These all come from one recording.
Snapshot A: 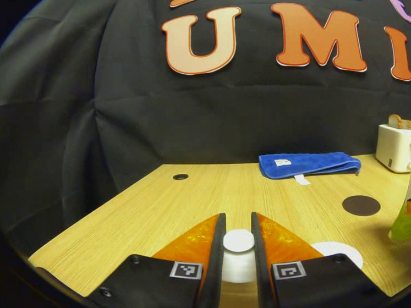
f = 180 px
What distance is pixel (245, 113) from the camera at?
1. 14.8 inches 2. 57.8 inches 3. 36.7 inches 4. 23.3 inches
4. 23.3 inches
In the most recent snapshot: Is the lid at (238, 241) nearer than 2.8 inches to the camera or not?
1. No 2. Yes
1. No
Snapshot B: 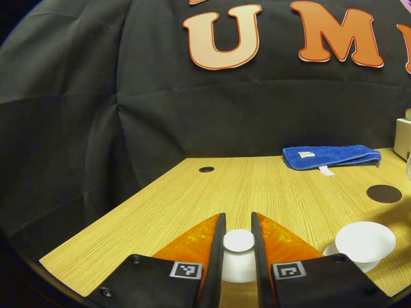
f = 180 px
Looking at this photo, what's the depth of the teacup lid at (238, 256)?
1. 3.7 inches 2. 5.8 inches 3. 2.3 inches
1. 3.7 inches
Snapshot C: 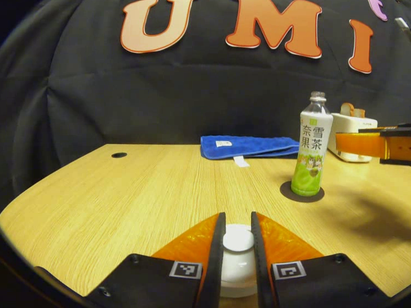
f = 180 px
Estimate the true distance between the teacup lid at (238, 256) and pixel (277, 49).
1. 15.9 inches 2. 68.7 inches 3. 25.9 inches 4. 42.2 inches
3. 25.9 inches
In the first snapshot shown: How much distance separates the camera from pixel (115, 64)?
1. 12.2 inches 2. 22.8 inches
2. 22.8 inches
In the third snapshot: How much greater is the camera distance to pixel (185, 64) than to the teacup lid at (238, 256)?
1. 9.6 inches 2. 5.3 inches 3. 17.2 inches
3. 17.2 inches
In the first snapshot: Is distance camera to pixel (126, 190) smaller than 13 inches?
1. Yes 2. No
2. No
